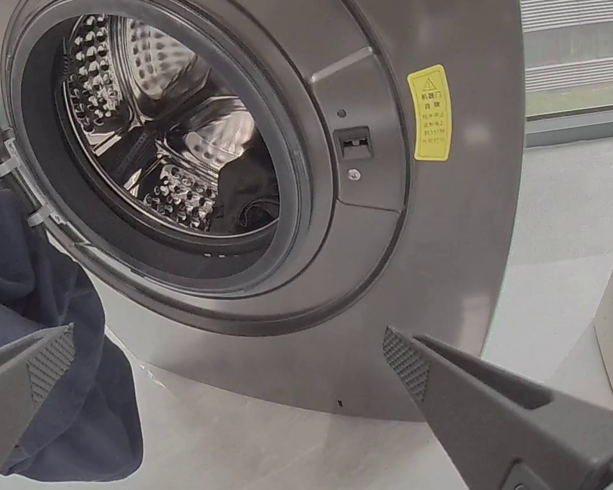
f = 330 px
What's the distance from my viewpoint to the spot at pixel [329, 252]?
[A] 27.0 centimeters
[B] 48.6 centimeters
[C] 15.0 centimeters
[A] 27.0 centimeters
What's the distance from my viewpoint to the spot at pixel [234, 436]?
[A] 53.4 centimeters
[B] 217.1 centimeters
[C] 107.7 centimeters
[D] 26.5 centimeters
[A] 53.4 centimeters
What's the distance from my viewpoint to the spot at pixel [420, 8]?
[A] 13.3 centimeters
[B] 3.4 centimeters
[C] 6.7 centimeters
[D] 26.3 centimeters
[A] 13.3 centimeters
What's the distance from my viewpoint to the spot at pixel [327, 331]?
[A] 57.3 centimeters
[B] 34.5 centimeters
[B] 34.5 centimeters
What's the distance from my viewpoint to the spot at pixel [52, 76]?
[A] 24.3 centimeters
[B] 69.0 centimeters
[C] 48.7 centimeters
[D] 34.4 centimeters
[A] 24.3 centimeters
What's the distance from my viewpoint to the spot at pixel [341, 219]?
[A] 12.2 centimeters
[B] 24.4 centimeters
[B] 24.4 centimeters
